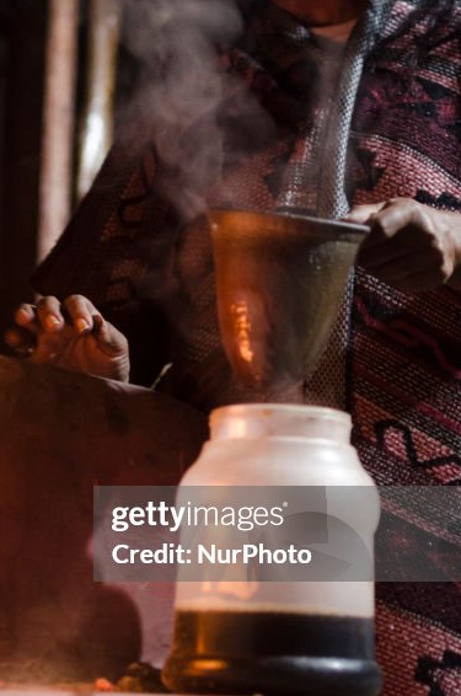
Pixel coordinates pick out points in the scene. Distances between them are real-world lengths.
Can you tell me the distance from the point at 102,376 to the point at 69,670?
519mm

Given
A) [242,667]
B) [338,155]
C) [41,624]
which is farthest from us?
[338,155]

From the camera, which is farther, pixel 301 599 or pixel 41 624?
pixel 41 624

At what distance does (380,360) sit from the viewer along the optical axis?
2.09 metres

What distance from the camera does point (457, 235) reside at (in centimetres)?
186

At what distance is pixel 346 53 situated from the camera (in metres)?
2.27

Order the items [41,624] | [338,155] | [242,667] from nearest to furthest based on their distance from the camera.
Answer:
[242,667] → [41,624] → [338,155]

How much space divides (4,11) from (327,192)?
114 inches

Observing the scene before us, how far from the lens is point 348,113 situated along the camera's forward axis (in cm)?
222

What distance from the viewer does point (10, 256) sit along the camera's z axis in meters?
4.49

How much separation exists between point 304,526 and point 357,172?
89 centimetres

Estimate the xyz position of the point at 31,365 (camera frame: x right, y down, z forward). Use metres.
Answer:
(-0.28, 0.02, 1.93)

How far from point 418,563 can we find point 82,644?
1.68ft

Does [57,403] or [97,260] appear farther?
[97,260]

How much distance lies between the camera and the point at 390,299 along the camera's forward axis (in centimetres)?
211

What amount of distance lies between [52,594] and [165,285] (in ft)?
2.49

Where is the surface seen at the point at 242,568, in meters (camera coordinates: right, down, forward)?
(0.01, 0.22, 1.41)

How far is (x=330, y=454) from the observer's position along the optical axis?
1.43m

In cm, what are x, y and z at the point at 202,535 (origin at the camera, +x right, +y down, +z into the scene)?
(-3, 20, 146)

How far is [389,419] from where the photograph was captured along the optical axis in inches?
81.7

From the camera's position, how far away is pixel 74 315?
2.18 meters

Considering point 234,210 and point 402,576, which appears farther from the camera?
point 402,576

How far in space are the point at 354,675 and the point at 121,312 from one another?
1152 mm
